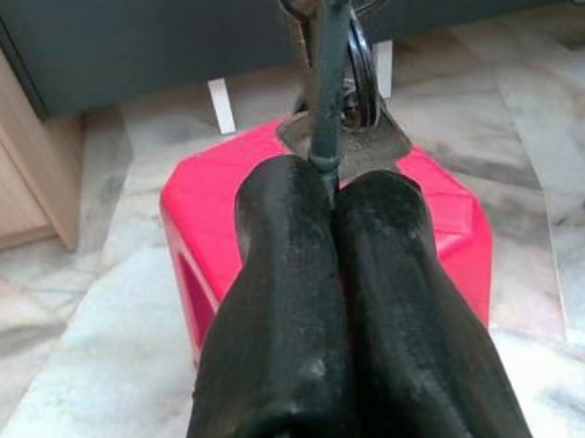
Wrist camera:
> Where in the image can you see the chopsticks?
Not in the image
